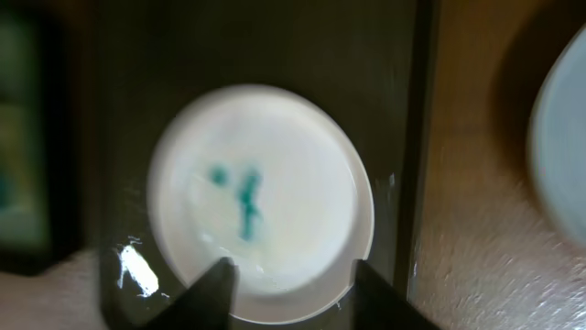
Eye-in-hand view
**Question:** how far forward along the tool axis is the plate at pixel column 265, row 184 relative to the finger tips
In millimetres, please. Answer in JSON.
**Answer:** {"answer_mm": 143}

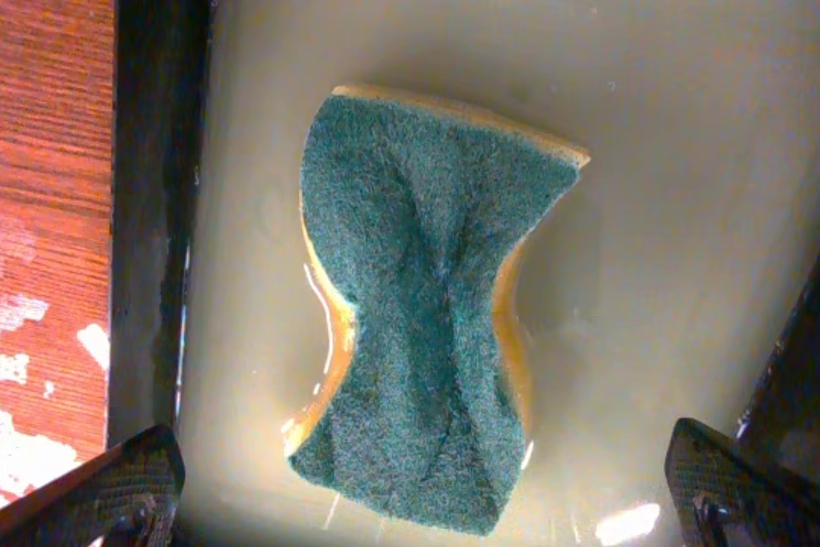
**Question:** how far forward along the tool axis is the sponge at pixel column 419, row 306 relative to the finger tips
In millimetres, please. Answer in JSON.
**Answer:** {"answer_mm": 41}

